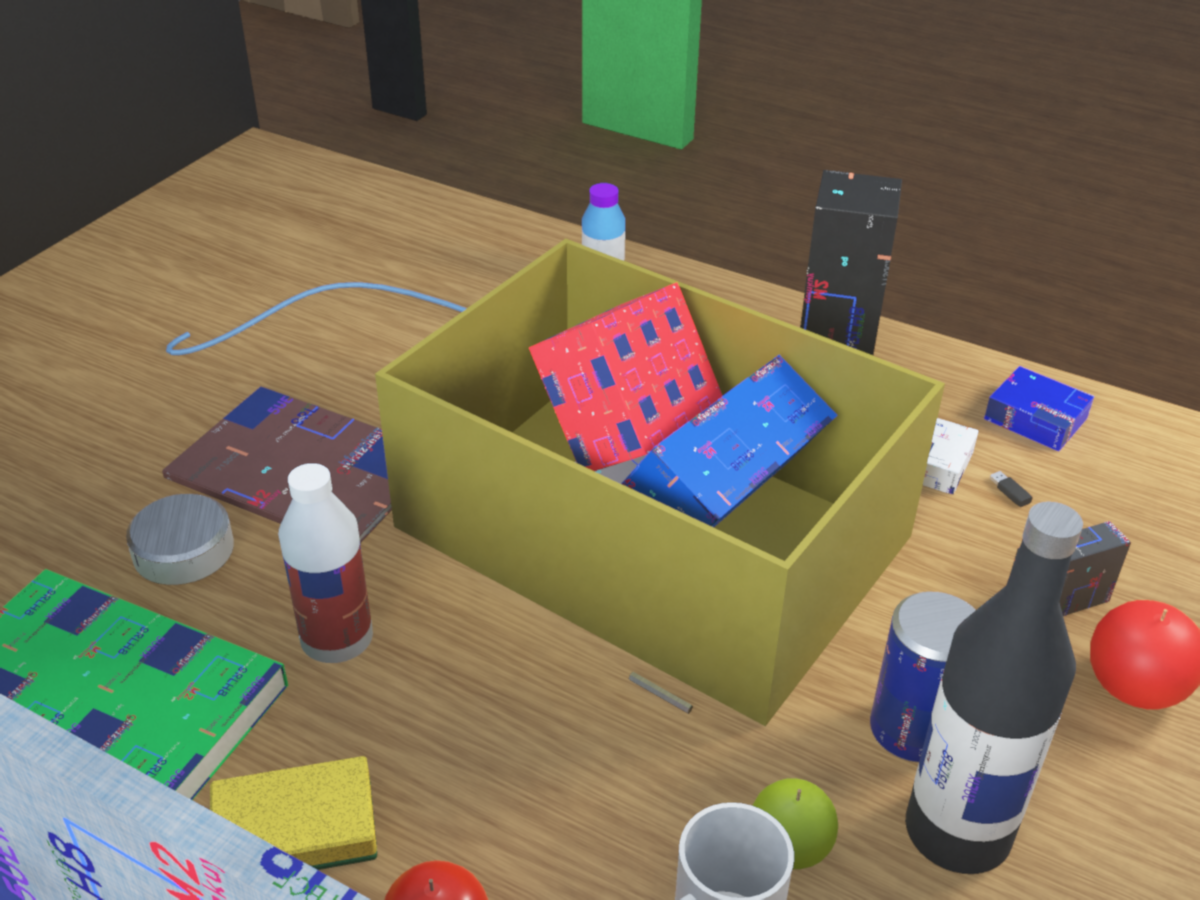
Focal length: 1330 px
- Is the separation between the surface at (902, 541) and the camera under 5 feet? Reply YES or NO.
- YES
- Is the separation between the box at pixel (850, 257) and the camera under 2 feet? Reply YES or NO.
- NO
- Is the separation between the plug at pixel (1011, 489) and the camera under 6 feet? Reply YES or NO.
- YES
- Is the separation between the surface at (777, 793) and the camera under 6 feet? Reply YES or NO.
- YES
